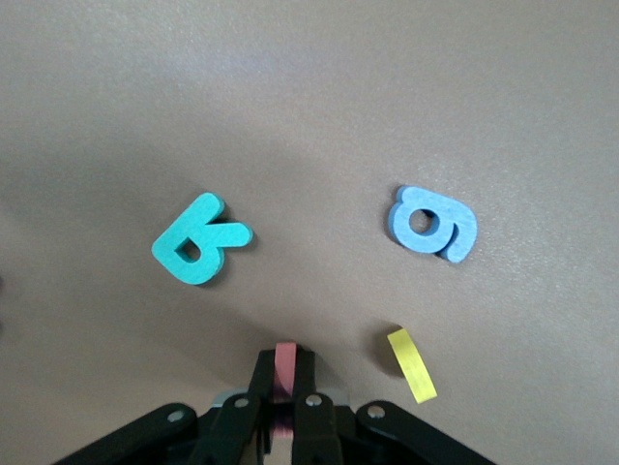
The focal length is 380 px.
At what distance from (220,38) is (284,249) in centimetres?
8.5

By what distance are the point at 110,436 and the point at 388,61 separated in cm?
15.3

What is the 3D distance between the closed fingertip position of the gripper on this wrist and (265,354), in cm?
1.6

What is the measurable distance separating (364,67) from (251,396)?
0.410 feet

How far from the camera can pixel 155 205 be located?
15.0 cm

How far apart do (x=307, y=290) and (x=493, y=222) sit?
8.0 centimetres

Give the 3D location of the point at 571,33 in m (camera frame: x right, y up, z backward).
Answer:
(0.099, 0.076, -0.141)

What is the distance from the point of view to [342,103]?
0.14m

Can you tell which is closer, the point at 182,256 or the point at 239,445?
the point at 239,445

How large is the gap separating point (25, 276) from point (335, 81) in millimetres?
150

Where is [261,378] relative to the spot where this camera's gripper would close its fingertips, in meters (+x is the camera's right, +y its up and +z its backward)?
(-0.007, 0.007, 0.028)

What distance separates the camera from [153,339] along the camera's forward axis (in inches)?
6.16

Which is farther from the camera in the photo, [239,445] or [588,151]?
[588,151]

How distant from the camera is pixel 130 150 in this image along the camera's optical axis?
148 millimetres

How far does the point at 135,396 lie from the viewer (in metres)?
0.16

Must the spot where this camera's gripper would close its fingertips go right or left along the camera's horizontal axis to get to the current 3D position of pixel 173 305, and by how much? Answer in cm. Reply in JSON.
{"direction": "left", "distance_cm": 4.6}

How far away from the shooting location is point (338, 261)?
0.498 ft

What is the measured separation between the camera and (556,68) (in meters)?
0.14

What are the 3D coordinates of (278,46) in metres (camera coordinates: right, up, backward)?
(-0.013, 0.072, -0.143)

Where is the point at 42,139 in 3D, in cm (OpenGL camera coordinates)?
(-10.8, 3.8, -14.8)

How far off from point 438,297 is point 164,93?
136mm

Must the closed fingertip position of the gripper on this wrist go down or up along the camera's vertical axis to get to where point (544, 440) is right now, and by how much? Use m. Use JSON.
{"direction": "down", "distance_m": 0.029}

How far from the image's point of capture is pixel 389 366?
15.6 centimetres

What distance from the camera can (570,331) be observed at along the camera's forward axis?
0.505ft

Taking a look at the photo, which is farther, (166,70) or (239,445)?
(166,70)
